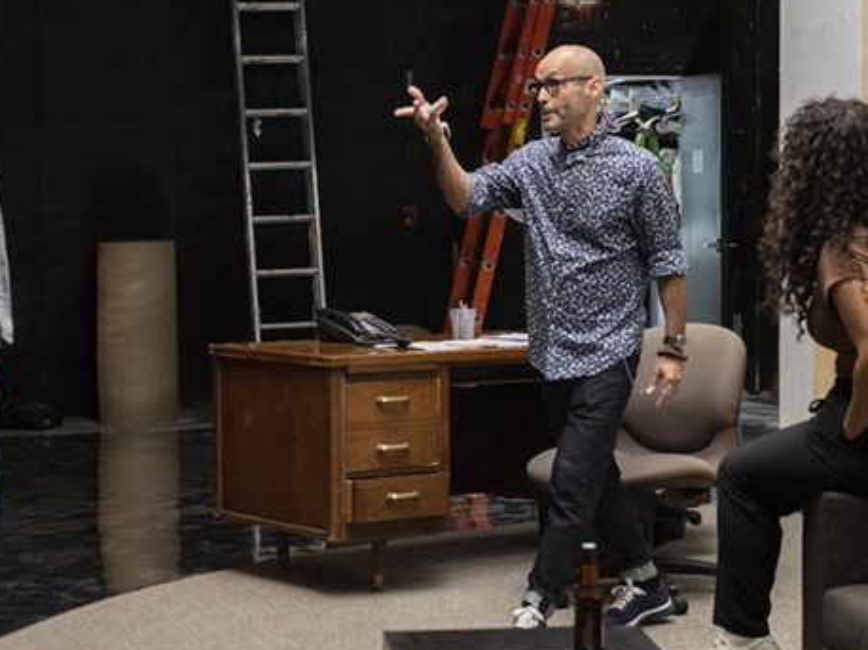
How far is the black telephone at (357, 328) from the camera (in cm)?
584.8
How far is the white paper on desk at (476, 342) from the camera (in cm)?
589.8
